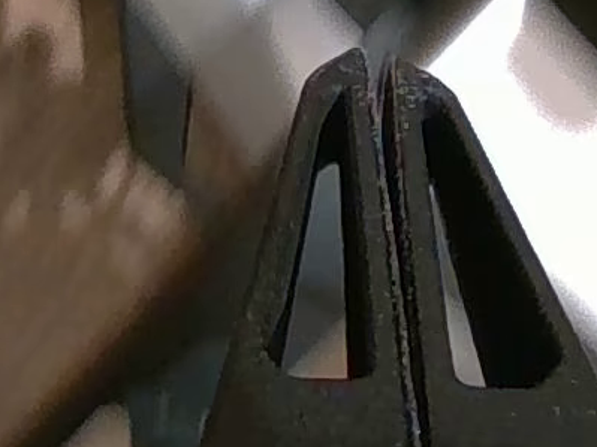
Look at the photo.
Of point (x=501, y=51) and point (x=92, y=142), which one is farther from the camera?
Point (x=92, y=142).
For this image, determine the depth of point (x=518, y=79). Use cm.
26.3 centimetres.
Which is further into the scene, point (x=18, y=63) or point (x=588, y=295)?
Point (x=18, y=63).
